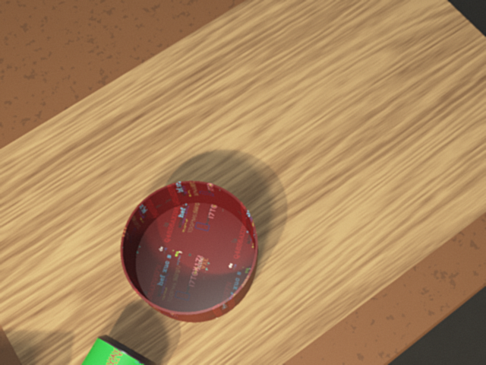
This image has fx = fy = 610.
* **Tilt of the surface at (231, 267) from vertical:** 90 deg
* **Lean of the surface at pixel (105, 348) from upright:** 66 deg
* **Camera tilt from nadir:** 22 deg
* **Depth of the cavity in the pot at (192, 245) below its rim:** 45 mm
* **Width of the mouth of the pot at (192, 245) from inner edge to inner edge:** 104 mm
